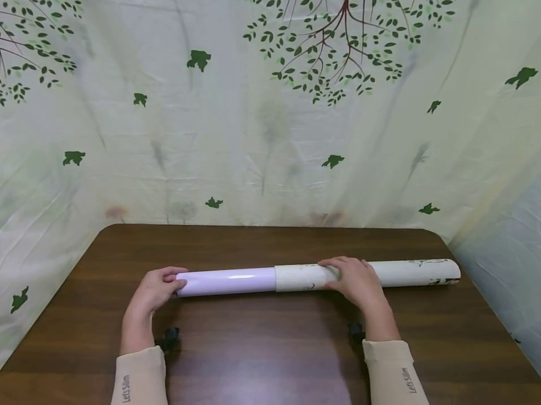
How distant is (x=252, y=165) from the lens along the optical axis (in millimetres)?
671

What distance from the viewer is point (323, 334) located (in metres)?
0.56

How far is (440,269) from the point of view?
63.2 centimetres

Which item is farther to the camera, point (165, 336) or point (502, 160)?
point (502, 160)

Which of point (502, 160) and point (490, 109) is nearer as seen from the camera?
point (490, 109)

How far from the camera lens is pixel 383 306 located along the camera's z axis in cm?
48.7

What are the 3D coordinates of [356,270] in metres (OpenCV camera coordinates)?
(0.170, 0.150, 0.541)

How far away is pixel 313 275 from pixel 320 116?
1.272 ft

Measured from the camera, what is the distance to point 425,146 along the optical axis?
25.12 inches

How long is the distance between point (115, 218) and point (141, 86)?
0.45 meters

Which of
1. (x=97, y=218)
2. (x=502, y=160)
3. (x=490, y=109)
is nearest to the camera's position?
(x=490, y=109)

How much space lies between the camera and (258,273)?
1.982ft

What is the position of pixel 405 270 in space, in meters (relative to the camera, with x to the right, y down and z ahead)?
(0.308, 0.172, 0.626)

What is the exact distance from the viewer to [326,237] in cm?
81.9

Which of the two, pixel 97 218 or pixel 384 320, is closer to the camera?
pixel 384 320

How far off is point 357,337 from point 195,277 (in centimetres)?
36.0

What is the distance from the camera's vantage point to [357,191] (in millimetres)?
735

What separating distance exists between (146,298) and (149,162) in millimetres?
352

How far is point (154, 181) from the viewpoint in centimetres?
69.8

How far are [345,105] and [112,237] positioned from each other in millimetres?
729

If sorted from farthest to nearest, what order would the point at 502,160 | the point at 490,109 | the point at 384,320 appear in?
the point at 502,160 > the point at 490,109 > the point at 384,320

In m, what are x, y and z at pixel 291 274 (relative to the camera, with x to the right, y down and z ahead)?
(0.047, 0.180, 0.609)

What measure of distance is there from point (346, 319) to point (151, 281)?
0.41 meters
